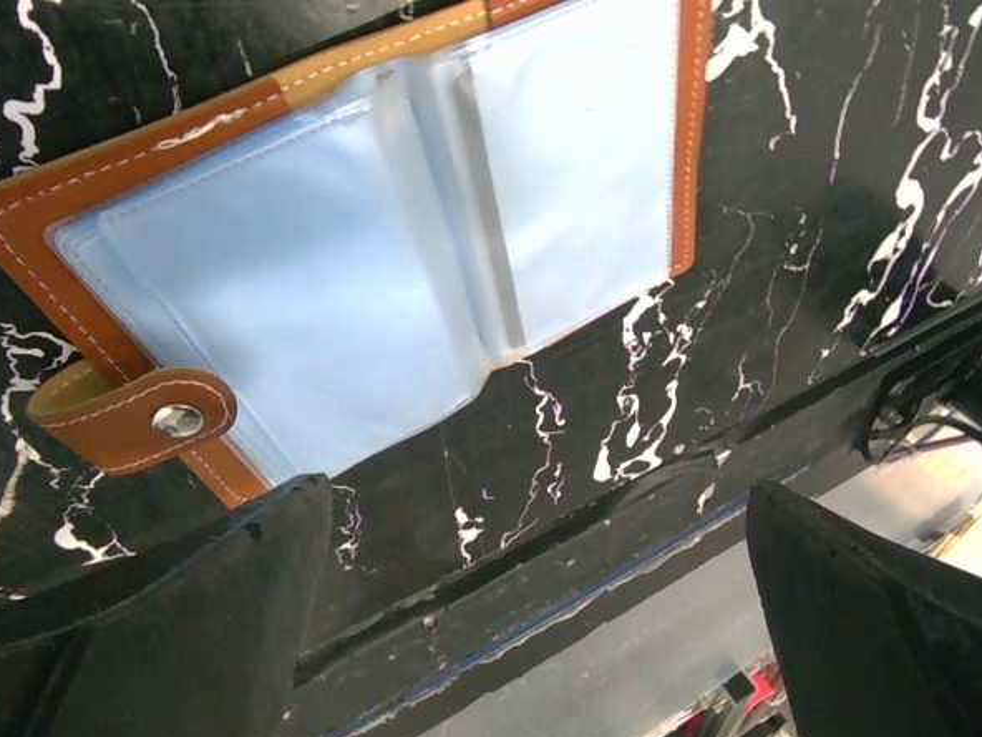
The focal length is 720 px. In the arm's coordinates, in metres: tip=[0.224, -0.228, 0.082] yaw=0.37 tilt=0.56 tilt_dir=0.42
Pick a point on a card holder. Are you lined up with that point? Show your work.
Card holder: at (370, 241)
Where the gripper would land: (416, 331)
Gap right in the image ≈ -0.007 m
Gap up in the image ≈ 0.029 m
Image right, in the arm's axes = (cos(yaw), sin(yaw)) = (cos(0.37), sin(0.37)) = (0.932, 0.362)
Image up, in the arm's axes = (-sin(yaw), cos(yaw)) = (-0.362, 0.932)
Move = gap right × image right + gap up × image up = -0.007 × (0.932, 0.362) + 0.029 × (-0.362, 0.932) = (-0.017, 0.024) m
New position = tip + move = (0.224, -0.228) + (-0.017, 0.024) = (0.207, -0.204) m
Length of the move = √((-0.017)² + 0.024²) = 0.029 m
Lined up (within 0.02 m)? 0.029 ≥ 0.02, so no
